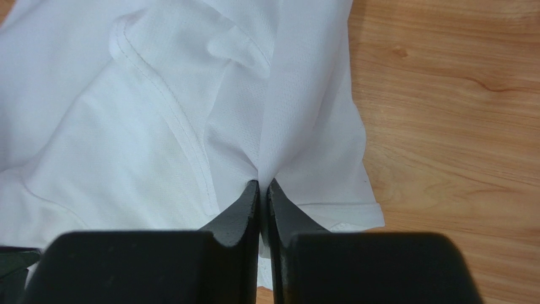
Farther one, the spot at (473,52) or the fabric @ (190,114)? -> the fabric @ (190,114)
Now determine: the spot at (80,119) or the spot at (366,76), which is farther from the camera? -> the spot at (80,119)
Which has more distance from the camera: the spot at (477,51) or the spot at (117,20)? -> the spot at (117,20)
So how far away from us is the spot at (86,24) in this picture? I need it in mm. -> 206 mm
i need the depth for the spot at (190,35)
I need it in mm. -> 188 mm
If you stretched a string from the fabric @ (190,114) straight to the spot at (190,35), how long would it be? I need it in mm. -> 56 mm
